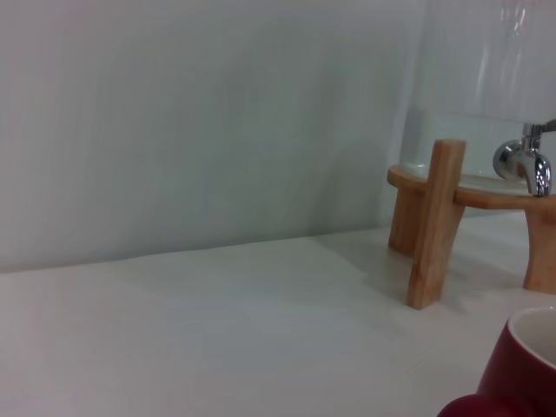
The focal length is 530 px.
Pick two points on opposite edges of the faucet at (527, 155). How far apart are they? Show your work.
Physical span ≈ 4.2 cm
Endpoints: (495, 153), (546, 157)
Span in pixels = √((546 − 495)² + (157 − 153)²) = 51 px
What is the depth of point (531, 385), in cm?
19.8
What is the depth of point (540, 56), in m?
0.42
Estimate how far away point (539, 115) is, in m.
0.42
